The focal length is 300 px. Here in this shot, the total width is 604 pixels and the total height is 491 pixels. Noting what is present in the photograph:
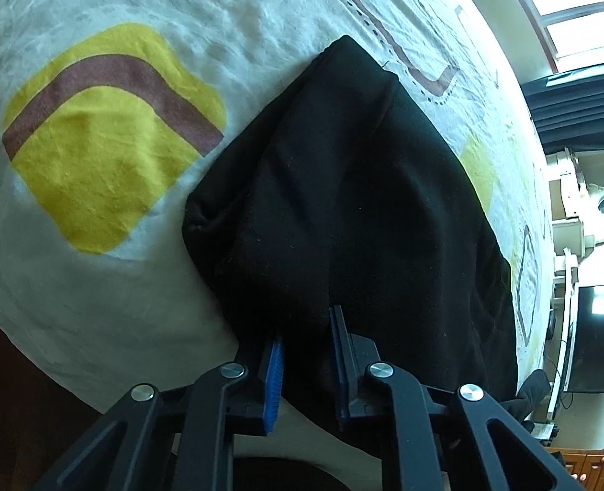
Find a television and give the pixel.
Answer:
(600, 338)

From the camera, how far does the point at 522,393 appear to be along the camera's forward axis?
1.439 ft

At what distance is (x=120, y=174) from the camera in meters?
0.084

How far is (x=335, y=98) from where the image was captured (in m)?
0.119

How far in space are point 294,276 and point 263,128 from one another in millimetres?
60

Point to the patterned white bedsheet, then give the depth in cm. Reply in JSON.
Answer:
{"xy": [92, 242], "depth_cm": 7.9}

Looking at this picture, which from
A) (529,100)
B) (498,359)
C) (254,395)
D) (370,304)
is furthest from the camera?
(529,100)

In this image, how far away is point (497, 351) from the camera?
272 millimetres

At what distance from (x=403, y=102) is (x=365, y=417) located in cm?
15.2

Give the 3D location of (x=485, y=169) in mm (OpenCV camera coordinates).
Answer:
(234, -96, 316)

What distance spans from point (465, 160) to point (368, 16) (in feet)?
0.574

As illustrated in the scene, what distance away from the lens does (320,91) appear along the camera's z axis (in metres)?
0.117

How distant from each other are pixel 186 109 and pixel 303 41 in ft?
0.286

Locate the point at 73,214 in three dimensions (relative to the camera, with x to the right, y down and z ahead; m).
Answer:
(-0.075, -0.010, 0.075)

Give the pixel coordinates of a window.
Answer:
[595,3]

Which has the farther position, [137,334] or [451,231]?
[451,231]

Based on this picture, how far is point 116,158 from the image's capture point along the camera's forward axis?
3.27 inches

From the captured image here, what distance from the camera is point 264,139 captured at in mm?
109

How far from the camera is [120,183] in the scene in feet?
0.275

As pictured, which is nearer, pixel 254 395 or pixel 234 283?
pixel 254 395

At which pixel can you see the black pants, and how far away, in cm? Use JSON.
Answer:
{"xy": [355, 198], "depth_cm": 13.2}
